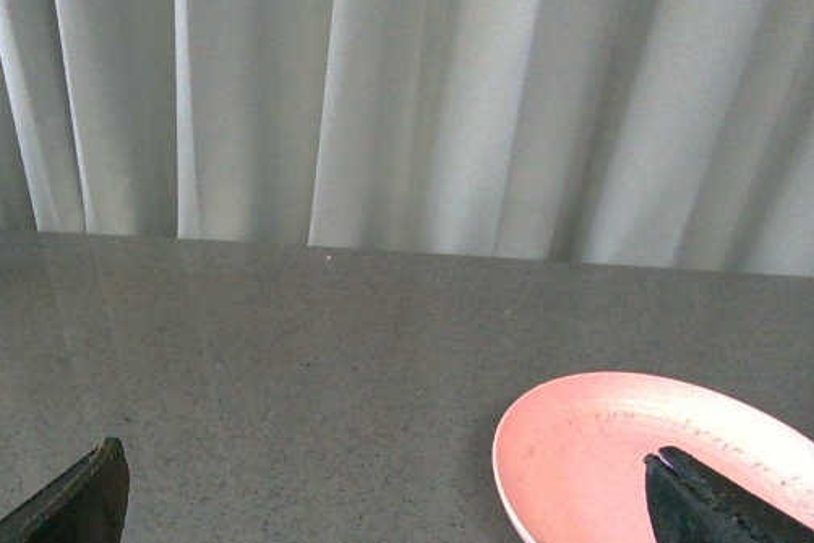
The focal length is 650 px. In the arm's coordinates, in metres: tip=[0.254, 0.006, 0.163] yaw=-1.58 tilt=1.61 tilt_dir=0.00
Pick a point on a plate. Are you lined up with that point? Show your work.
Plate: pixel (599, 485)
Going straight down, the gripper lands: below the image
Error right in the image: about 0.178 m
Error up in the image: about 0.246 m
Image right, in the arm's axes = (cos(yaw), sin(yaw)) = (cos(-1.58), sin(-1.58)) = (-0.009, -1.000)
Image up, in the arm's axes = (-sin(yaw), cos(yaw)) = (1.000, -0.009)
Move = error right * image right + error up * image up = 0.178 * (-0.009, -1.000) + 0.246 * (1.000, -0.009) = (0.244, -0.180) m
Goal = tip + move = (0.254, 0.006) + (0.244, -0.180) = (0.498, -0.174) m
Distance to move = sqrt(0.244^2 + (-0.180)^2) = 0.303 m
Lined up (within 0.02 m)? 0.303 >= 0.02, so no
